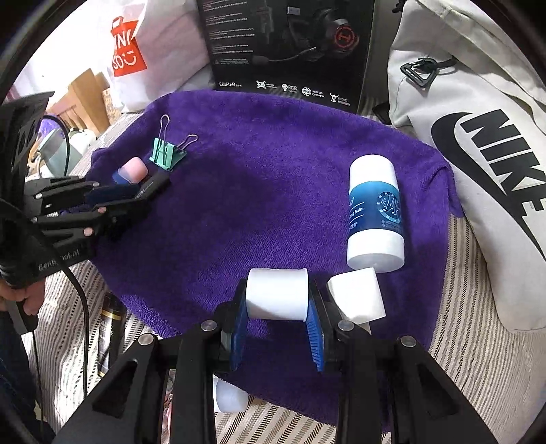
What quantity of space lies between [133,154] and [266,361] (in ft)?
0.814

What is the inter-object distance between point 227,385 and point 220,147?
0.642ft

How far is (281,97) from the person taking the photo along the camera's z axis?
0.569 ft

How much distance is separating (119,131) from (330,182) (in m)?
0.357

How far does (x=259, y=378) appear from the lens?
0.097m

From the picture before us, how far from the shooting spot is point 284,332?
4.52 inches

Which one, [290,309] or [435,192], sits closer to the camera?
[290,309]

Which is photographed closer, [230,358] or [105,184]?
[230,358]

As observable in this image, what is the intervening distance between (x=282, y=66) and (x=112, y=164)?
0.748ft

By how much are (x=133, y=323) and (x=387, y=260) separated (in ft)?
0.593

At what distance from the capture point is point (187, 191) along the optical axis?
16.8 centimetres

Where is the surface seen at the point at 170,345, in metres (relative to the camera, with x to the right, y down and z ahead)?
(-0.044, 0.046, 0.069)

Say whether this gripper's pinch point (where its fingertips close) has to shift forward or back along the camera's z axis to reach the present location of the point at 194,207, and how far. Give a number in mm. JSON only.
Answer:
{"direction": "forward", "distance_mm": 31}

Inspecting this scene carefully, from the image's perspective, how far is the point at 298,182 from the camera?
0.163 metres

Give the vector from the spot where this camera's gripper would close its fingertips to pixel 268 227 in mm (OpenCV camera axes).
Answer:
(-7, -40, 18)

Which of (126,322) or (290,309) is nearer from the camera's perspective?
(290,309)

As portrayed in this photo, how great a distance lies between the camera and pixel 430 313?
0.278 ft

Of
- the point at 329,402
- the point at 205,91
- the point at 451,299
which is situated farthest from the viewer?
the point at 205,91

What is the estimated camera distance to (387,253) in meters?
0.098

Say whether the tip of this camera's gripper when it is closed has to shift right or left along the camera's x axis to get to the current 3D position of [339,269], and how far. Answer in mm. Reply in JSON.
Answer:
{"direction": "right", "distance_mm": 39}

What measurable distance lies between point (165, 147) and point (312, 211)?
0.505 ft

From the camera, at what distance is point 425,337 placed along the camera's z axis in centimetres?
7.9

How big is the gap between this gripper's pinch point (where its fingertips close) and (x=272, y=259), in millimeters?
21

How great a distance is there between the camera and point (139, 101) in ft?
0.774

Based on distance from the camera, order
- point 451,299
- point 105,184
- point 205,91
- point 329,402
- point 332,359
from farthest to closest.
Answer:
1. point 205,91
2. point 105,184
3. point 451,299
4. point 329,402
5. point 332,359

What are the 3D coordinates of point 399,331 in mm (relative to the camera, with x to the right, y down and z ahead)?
(73, 58, 99)

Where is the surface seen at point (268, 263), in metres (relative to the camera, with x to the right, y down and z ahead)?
(-0.006, 0.020, 0.136)
